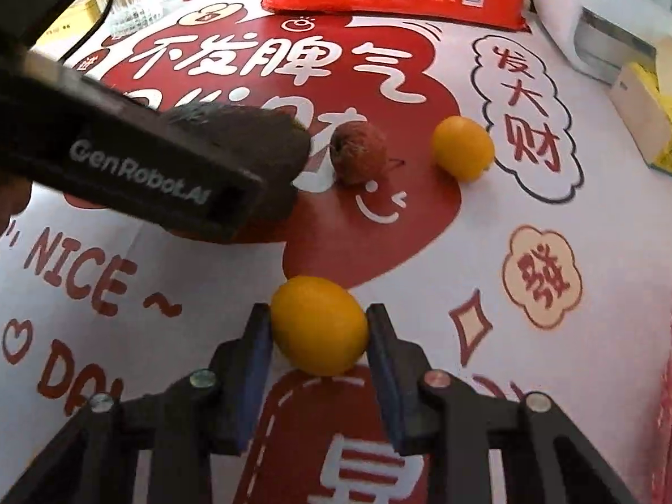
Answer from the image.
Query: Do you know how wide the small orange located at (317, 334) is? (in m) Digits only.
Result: 0.031
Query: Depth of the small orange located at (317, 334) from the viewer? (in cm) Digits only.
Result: 10.2
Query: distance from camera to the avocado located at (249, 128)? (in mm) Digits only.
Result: 143
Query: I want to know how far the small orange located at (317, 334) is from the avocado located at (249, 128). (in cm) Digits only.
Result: 9.0
